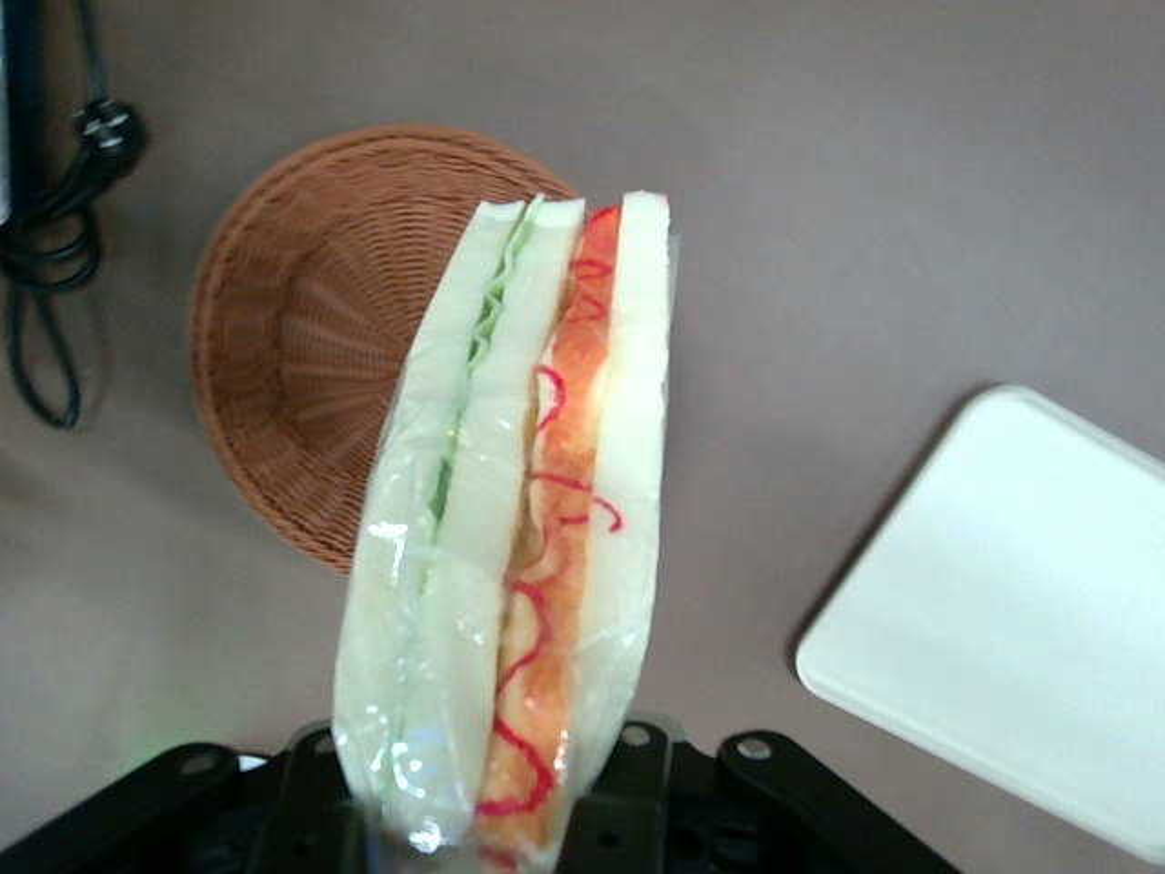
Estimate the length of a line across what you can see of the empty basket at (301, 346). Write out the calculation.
True span ≈ 25.9 cm
Opposite edges: (233, 480), (445, 128)
Apparent span = √((445 - 233)² + (480 - 128)²) = 411 px
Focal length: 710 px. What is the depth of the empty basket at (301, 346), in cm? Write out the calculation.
Distance = focal length × true span / apparent span = 710 × 25.9 / 411 = 44.7 cm
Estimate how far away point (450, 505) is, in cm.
11.8
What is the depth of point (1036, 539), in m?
0.500
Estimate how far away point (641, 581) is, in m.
0.116
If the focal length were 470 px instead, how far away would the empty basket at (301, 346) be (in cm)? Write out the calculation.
Distance = focal length × true span / apparent span = 470 × 25.9 / 411 = 29.6 cm
